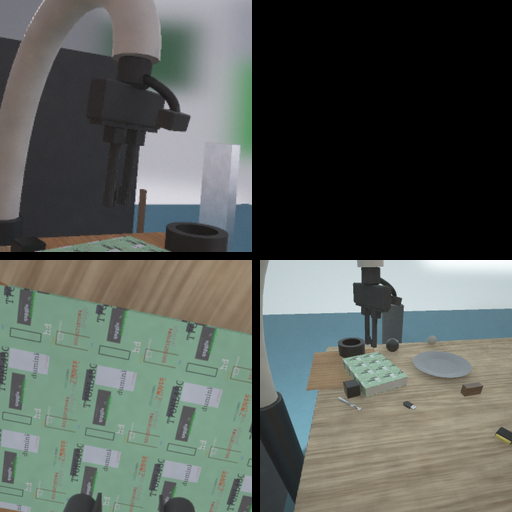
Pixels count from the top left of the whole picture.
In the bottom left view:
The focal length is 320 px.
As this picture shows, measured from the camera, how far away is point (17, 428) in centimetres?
20.3

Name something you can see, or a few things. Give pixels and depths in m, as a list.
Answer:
- book (141, 409): 0.196 m

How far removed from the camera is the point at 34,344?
0.620 ft

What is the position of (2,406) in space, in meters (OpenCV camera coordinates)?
(-0.077, 0.013, 0.200)

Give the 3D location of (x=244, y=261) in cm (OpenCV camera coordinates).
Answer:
(7.5, -7.9, 19.9)

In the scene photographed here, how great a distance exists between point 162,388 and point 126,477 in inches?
2.54

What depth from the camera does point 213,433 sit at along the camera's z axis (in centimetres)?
19.7

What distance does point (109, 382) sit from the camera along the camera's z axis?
7.57 inches

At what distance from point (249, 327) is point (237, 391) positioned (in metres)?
0.049

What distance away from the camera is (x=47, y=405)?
19.8cm

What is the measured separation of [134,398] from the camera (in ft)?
0.636

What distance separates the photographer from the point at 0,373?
195 mm

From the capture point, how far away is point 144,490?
0.688ft

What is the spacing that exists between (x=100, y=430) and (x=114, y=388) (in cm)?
2.8
